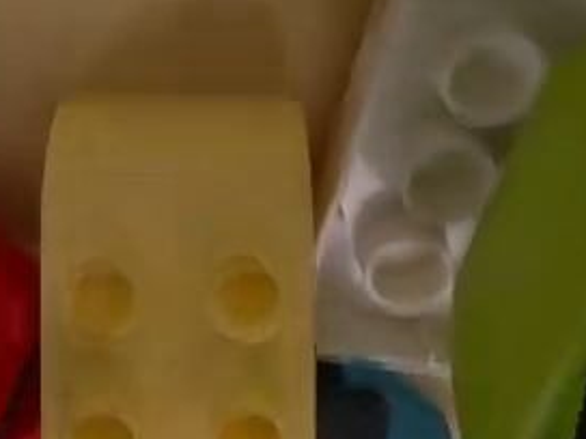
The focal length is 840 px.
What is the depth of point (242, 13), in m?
0.118
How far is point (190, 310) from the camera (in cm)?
10.1
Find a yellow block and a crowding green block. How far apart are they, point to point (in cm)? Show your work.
Yellow block: at (177, 351), depth ~ 10.1 cm
Crowding green block: at (563, 209), depth ~ 10.0 cm
Gap in the image plane ~ 4.9 cm
Depth gap = 10.1 - 10.0 = 0.1 cm
Straight-line distance = sqrt(gap in the image plane**2 + depth gap**2) = sqrt(4.9**2 + 0.1**2) = 4.9 cm
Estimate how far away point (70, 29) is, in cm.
11.8
